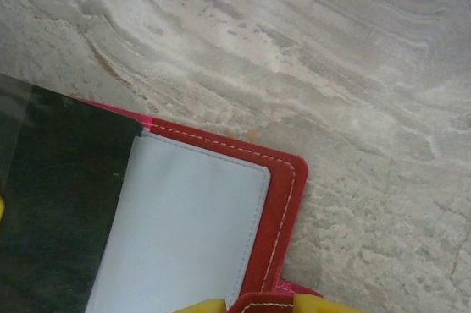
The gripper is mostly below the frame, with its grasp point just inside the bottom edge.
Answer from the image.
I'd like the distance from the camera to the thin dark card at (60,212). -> ~5 inches
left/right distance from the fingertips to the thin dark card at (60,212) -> 3 inches left
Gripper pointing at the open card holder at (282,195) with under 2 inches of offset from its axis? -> yes
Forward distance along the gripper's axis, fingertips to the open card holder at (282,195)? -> ~1 inch
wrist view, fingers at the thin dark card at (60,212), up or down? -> up
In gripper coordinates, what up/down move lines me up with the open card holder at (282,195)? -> 1 inch up
